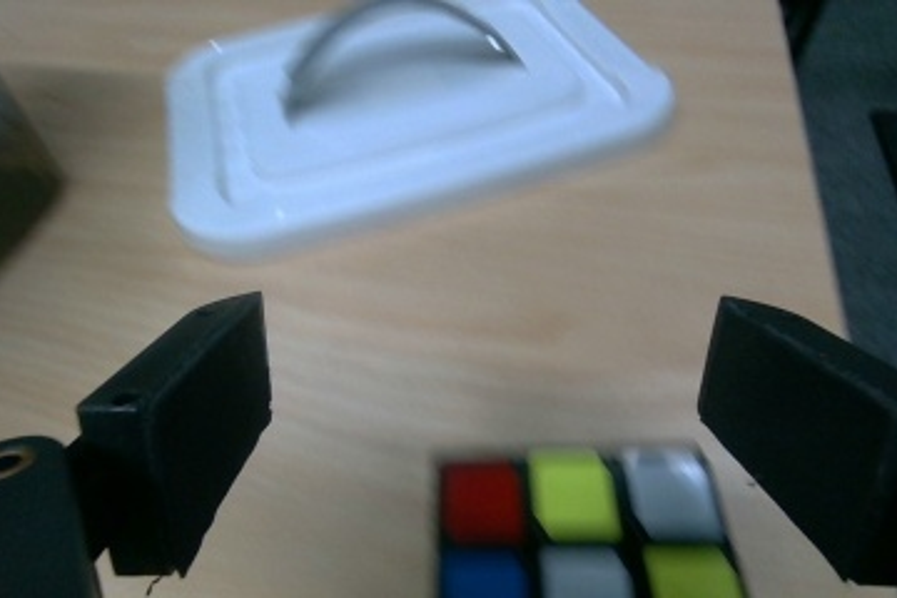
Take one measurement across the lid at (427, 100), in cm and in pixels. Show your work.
Actual size: about 23.5 cm
Opposite edges: (170, 165), (632, 50)
Size in pixels = sqrt((632 - 170)^2 + (165 - 50)^2) = 476 px
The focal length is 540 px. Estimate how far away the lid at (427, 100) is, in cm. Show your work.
Depth = focal length * actual size / size in pixels = 540 * 23.5 / 476 = 26.7 cm
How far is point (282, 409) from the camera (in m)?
0.18
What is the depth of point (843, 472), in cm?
6.7
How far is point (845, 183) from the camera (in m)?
1.07
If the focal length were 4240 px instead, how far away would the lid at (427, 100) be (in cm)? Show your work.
Depth = focal length * actual size / size in pixels = 4240 * 23.5 / 476 = 209.3 cm
